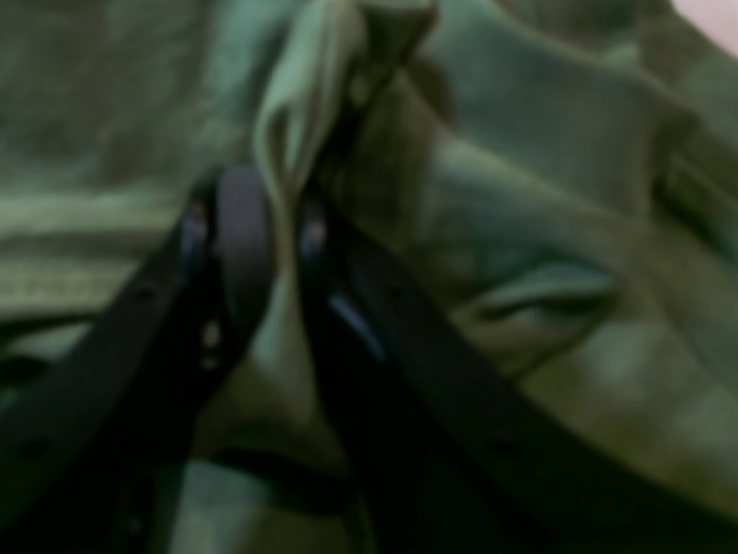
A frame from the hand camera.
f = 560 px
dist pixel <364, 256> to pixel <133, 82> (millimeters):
63
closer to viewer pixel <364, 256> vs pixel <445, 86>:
pixel <364, 256>
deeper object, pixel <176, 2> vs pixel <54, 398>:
pixel <176, 2>
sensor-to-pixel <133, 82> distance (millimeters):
110
